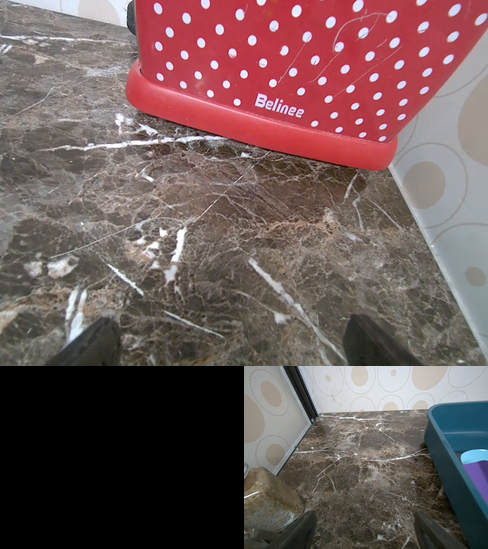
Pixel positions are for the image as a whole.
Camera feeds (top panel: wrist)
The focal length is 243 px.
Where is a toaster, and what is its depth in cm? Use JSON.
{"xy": [300, 50], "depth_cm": 17.6}
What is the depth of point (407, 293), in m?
0.197
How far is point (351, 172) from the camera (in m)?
0.265
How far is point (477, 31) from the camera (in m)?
0.162
